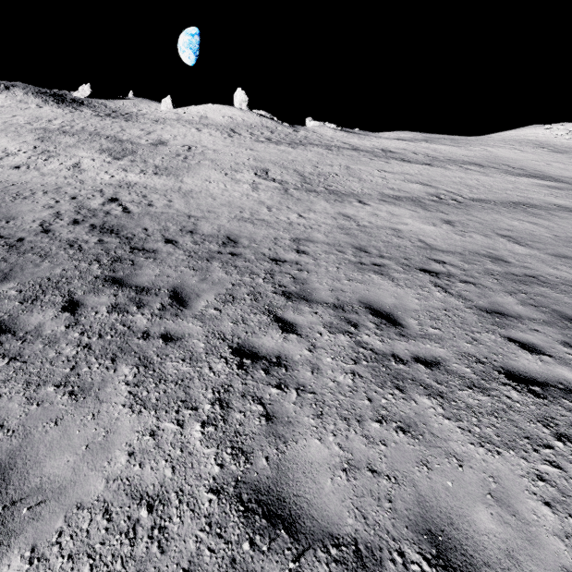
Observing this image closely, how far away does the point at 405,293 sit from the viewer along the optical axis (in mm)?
6729

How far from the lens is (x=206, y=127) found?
38573 mm

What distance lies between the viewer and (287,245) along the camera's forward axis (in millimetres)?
9509

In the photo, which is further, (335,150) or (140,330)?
(335,150)

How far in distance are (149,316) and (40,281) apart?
10.2 feet

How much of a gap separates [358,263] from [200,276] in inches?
169

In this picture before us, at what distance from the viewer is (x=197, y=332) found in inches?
200

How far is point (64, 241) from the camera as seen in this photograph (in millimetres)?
8809

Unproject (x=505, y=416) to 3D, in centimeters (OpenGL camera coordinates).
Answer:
(276, -163, -371)

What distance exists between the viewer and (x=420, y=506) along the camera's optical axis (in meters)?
2.76

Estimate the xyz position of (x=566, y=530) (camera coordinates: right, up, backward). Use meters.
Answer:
(2.49, -2.16, -2.61)

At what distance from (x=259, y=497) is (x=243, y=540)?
0.34 metres

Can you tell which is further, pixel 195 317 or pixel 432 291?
pixel 432 291

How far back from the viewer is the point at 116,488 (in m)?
2.81

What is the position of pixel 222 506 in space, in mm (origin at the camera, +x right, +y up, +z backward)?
(-580, -2012, -2709)

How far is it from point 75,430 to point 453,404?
4572mm

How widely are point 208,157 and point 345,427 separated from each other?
977 inches

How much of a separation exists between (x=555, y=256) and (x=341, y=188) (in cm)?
1112

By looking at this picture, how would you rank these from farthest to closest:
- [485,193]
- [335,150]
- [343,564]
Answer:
[335,150]
[485,193]
[343,564]

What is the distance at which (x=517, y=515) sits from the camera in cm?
271

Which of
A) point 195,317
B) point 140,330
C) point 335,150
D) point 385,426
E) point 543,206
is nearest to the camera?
point 385,426

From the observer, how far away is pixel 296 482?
115 inches

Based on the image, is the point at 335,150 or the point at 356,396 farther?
the point at 335,150
